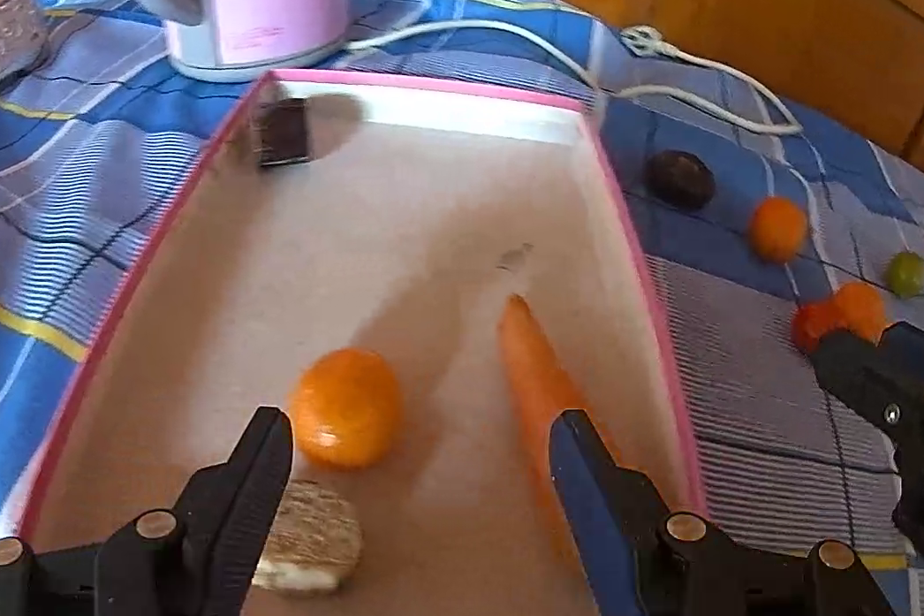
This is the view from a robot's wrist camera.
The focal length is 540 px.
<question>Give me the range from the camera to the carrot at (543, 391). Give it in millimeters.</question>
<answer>I'd say 165 millimeters.</answer>
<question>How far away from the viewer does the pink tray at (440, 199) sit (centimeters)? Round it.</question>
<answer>The depth is 26 centimeters.</answer>
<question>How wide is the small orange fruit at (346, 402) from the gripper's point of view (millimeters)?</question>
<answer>33 millimeters, roughly.</answer>
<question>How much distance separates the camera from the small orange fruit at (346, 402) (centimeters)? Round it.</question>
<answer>15 centimeters from the camera.</answer>
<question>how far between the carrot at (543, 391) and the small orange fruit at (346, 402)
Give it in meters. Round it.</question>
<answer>Around 0.06 meters.</answer>
